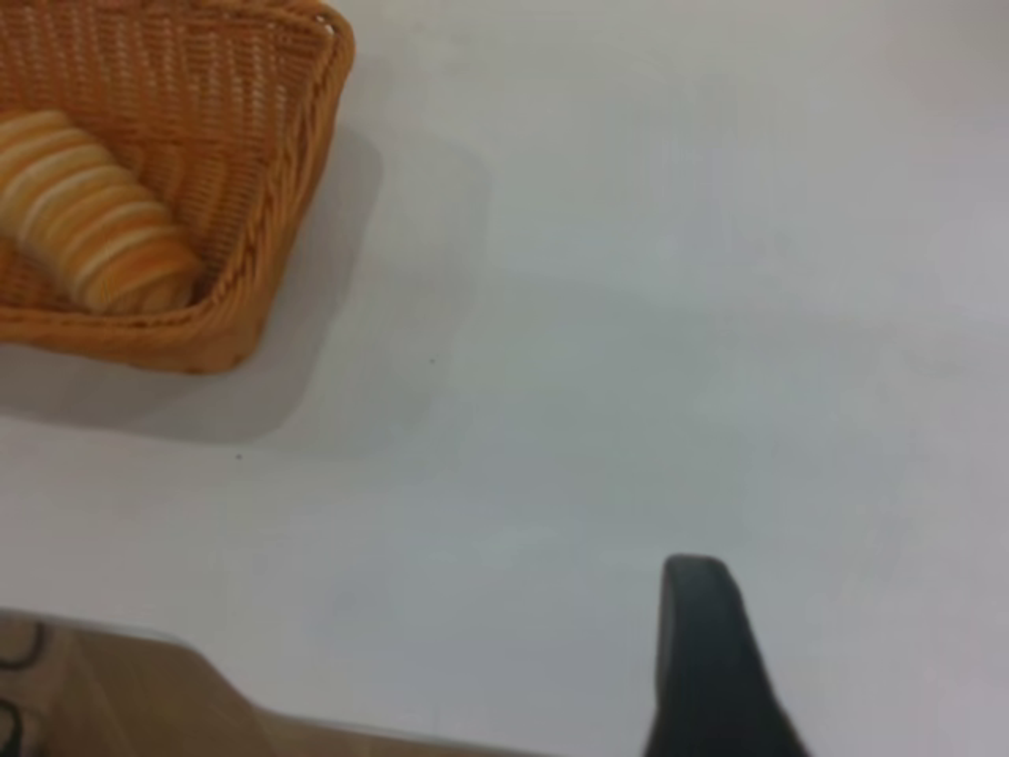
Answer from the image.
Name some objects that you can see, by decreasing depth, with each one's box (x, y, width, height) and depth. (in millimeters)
- brown wicker basket: [0, 0, 355, 374]; 513 mm
- bread roll: [0, 110, 202, 204]; 441 mm

